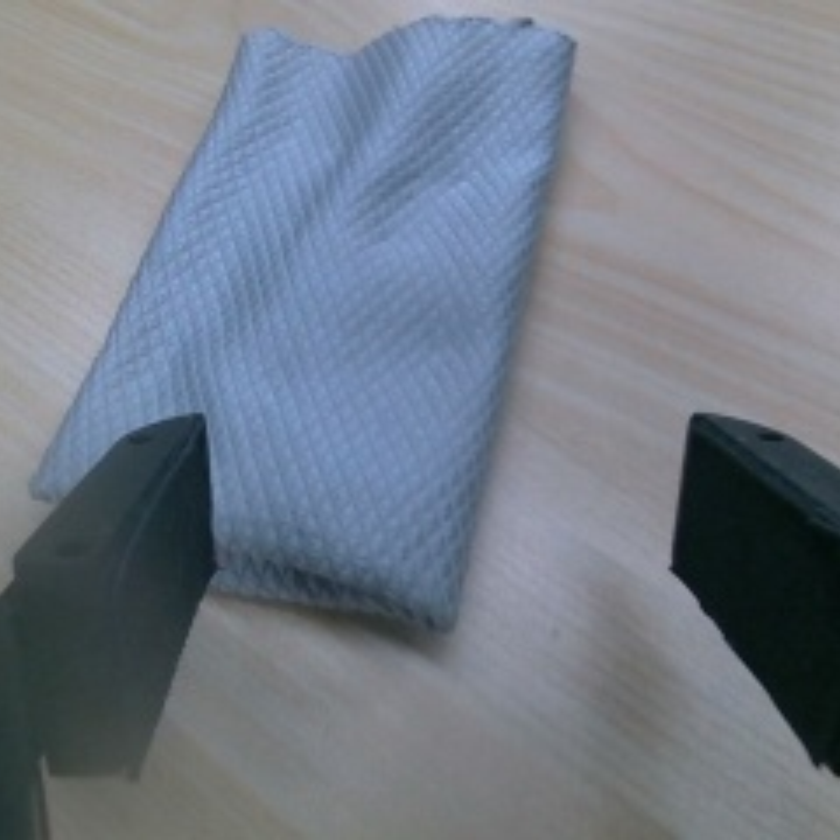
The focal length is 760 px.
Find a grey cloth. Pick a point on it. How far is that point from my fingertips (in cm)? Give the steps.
Where the fingertips would meet: at (437, 463), depth ≈ 11.2 cm
Grey cloth: at (323, 306), depth ≈ 13.9 cm
Forward = object depth - fingertip depth = 13.9 - 11.2 = 2.7 cm
Right of the fingertips ≈ -1.9 cm
Down from the fingertips ≈ -2.7 cm
Distance = √(forward² + right² + down²) = √(2.7² + (-1.9)² + (-2.7)²) = 4.3 cm
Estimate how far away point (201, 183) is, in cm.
15.9
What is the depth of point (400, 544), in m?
0.113
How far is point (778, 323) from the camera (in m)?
0.145
